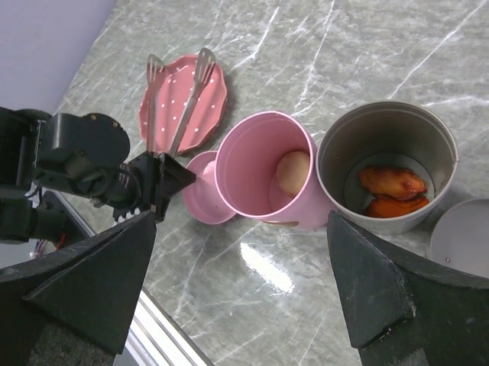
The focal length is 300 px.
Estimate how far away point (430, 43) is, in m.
0.395
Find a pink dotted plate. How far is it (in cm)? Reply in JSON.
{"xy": [176, 91], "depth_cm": 57.1}
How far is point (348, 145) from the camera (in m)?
0.318
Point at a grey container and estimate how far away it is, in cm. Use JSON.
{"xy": [398, 133], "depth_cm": 30.4}
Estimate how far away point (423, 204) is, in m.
0.337
